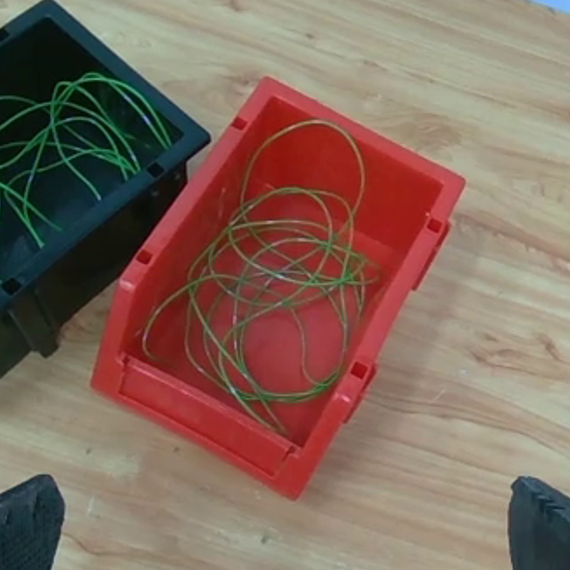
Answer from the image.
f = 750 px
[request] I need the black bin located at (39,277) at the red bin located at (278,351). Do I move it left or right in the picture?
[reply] Right
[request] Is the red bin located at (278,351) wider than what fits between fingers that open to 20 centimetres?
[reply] Nope
